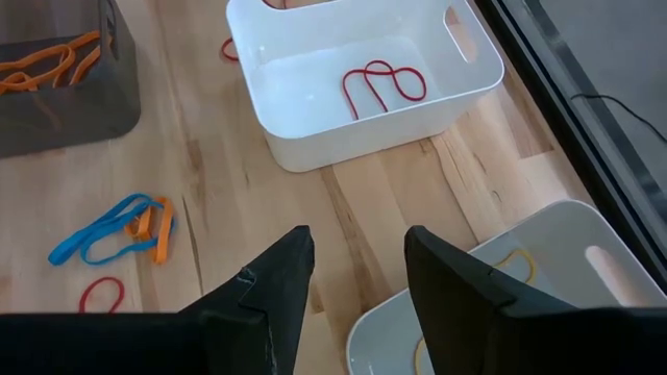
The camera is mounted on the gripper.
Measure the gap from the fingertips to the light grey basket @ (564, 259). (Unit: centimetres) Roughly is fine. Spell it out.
Twenty-three centimetres

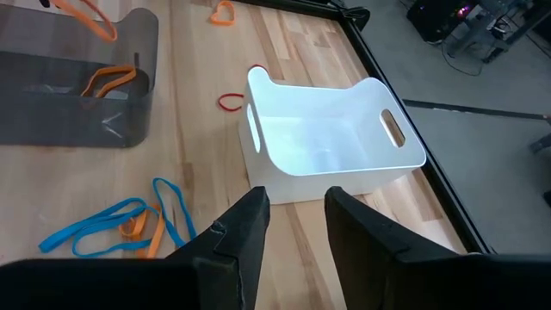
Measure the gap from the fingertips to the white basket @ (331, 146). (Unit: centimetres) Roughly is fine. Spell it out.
Twenty-nine centimetres

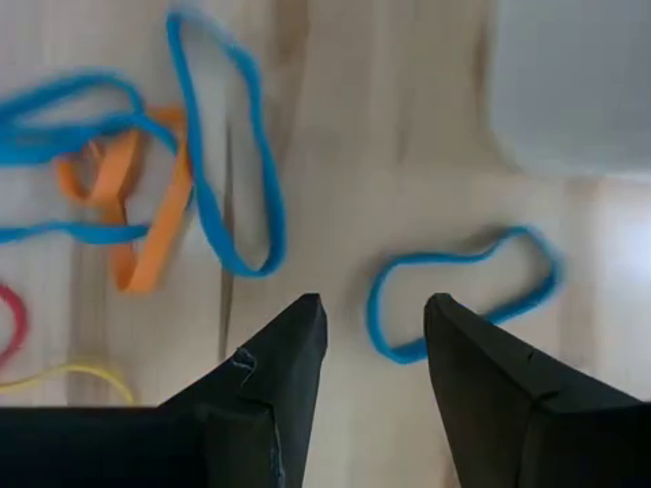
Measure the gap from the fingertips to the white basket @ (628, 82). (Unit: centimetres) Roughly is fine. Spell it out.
Seven centimetres

